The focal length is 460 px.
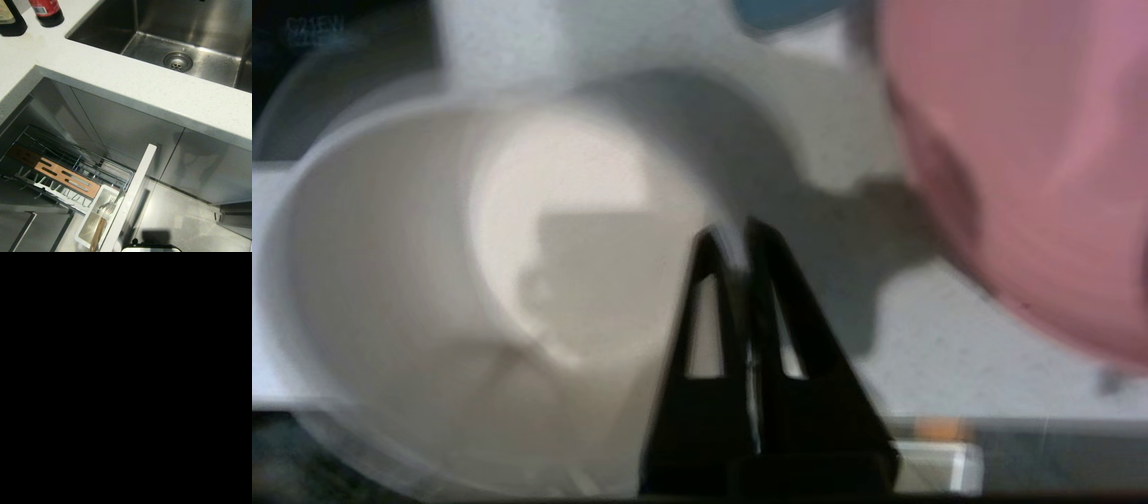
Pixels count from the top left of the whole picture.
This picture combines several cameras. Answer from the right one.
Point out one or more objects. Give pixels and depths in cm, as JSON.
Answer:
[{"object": "pink plate", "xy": [1022, 175], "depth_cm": 13.9}, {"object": "bowl", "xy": [484, 280], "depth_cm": 16.7}]

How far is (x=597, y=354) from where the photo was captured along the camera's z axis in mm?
169

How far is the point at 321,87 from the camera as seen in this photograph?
0.538ft

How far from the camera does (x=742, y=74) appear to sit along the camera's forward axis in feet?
0.488

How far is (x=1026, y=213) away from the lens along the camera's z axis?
14.1 centimetres

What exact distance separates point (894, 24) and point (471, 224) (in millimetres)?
152

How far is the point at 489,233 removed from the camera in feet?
0.531

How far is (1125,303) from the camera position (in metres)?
0.140

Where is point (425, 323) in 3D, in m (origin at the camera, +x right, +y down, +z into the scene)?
(-0.098, 0.023, 0.161)

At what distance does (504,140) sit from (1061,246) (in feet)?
0.601

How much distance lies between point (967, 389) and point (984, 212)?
2.58 inches

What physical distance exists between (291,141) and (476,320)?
99 millimetres

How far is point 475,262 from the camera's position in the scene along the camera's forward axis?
0.165m

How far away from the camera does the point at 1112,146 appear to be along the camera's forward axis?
13.4cm

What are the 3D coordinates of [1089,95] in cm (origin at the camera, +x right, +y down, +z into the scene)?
(11.5, -4.8, 13.2)
